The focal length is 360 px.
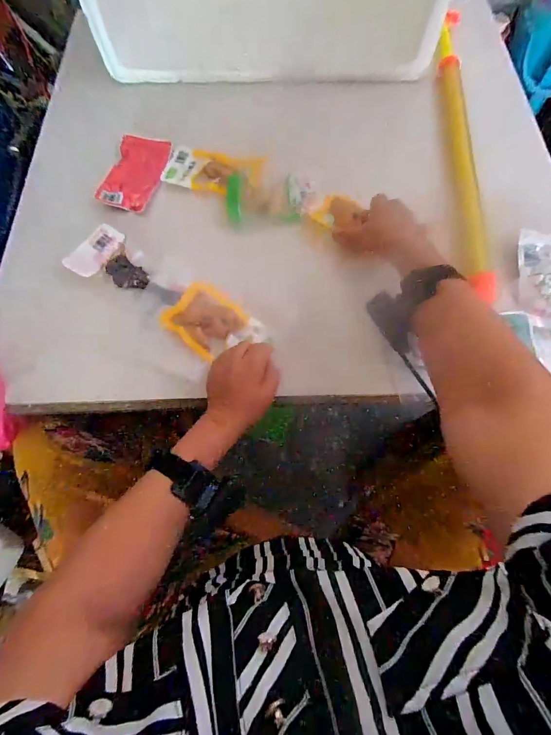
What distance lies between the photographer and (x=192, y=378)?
1.416 feet

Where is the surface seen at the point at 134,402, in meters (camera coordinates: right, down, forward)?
(-0.167, 0.041, 0.428)

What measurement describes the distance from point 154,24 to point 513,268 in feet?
2.134

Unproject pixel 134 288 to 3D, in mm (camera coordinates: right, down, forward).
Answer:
(-180, -101, 463)

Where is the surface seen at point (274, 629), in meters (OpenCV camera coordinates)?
(-0.001, 0.163, 0.226)

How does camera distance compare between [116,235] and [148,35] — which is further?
[148,35]

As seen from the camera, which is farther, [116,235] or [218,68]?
[218,68]

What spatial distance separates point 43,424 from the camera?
1.407ft

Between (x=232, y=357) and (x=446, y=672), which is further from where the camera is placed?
(x=232, y=357)

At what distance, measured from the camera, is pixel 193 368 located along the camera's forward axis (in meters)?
0.435

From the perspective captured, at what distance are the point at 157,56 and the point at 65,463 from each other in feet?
2.111

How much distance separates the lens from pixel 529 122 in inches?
22.29

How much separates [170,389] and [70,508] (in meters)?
0.178

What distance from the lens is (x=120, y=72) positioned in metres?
0.594

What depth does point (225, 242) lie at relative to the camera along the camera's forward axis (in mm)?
503

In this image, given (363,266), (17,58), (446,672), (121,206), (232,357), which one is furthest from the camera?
(17,58)

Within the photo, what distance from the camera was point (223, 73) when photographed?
2.013 ft

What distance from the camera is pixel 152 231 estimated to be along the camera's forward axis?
495 millimetres

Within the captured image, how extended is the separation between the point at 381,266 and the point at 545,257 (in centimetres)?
21.0

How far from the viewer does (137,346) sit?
0.442 m

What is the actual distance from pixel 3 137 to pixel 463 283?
1.034 meters

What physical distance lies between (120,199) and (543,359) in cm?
59.3

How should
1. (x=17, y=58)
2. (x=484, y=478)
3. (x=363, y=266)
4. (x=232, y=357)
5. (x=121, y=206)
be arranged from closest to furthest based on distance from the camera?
(x=484, y=478), (x=232, y=357), (x=363, y=266), (x=121, y=206), (x=17, y=58)
